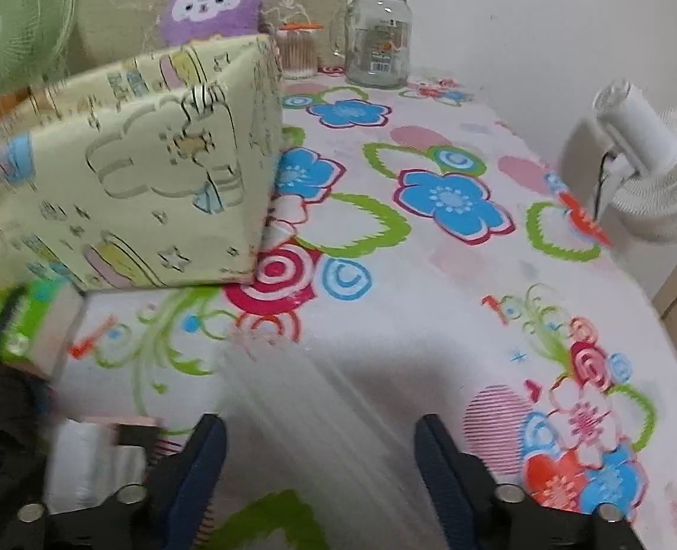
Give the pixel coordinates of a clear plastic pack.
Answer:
[323, 432]

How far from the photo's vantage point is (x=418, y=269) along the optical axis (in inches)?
7.19

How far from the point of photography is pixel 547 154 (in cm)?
62.3

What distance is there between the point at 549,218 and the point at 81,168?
10.68 inches

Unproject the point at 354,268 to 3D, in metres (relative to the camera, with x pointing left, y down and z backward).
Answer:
(-0.008, -0.003, -0.182)

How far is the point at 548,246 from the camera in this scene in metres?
0.204

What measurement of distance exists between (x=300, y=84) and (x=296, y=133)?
0.172 m

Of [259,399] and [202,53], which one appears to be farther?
[202,53]

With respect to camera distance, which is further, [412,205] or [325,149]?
[325,149]

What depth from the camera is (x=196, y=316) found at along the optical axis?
16.1cm

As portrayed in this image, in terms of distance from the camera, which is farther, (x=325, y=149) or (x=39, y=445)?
(x=325, y=149)

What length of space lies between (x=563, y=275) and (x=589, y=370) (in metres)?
0.064

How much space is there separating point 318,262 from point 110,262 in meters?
0.104

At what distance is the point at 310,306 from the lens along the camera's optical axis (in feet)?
0.540

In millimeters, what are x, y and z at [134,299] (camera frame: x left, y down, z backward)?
(105, 10, -168)

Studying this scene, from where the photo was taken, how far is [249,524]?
0.098 m

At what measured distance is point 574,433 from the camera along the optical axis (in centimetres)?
11.9

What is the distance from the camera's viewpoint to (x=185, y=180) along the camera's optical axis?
0.127m
